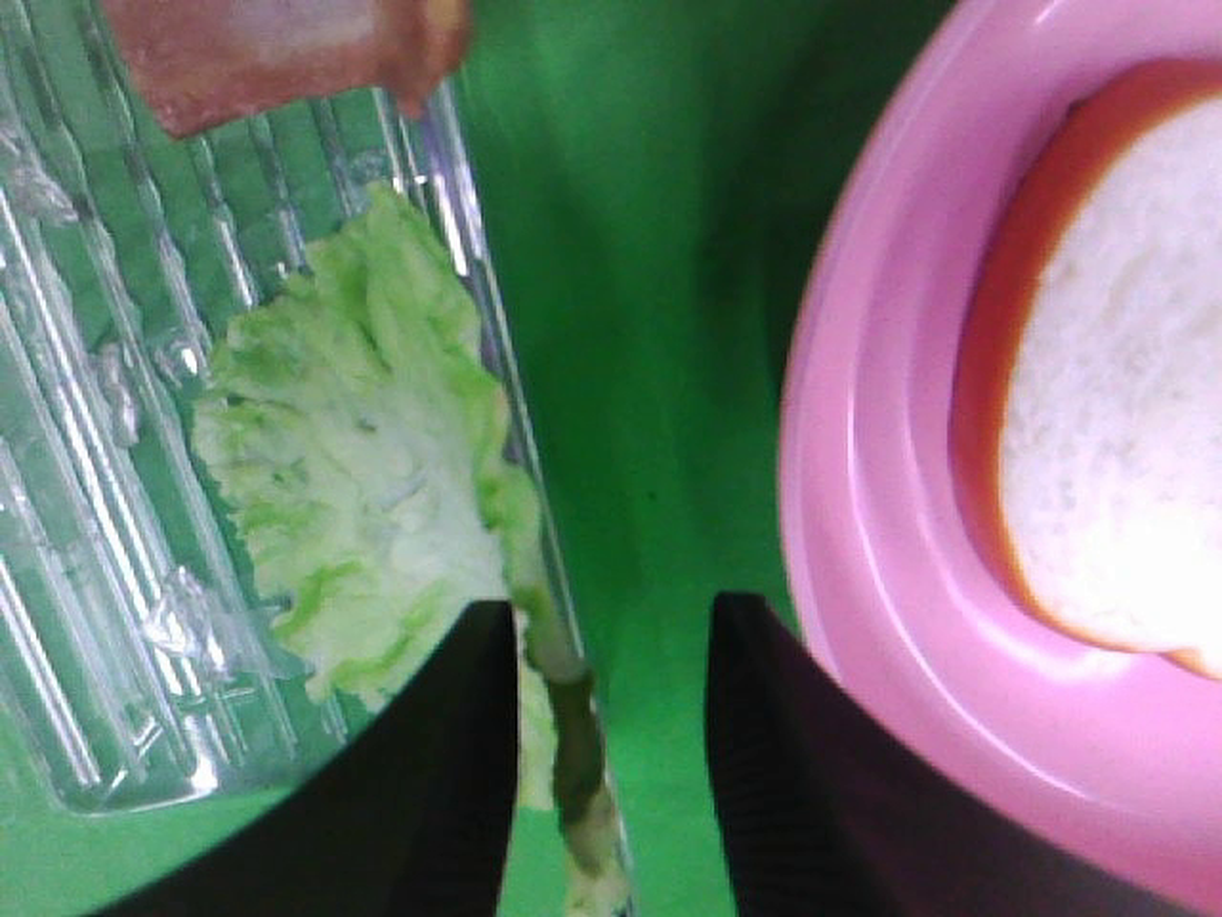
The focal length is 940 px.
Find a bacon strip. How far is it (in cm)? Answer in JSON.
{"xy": [210, 62], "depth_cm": 15.0}
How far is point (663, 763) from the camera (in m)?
0.197
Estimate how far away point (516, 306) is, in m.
0.165
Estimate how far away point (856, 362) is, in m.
0.149
